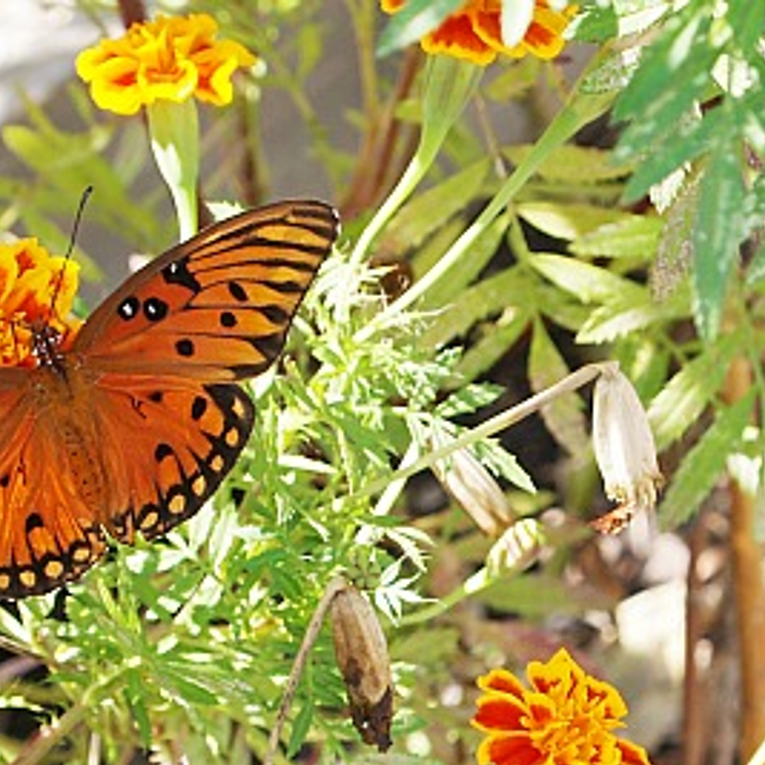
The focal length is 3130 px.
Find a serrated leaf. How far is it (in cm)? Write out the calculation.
Location: (717, 239)
Endpoints: (706, 339), (726, 150)
Span in pixels = √((726 − 706)² + (339 − 150)²) = 190 px
Actual span ≈ 2.0 cm
Depth = focal length × actual span ÷ span in pixels = 3130 × 2.0 ÷ 190 = 32.9 cm
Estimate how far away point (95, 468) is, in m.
0.406
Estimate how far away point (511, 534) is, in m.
0.428
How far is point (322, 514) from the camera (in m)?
0.427
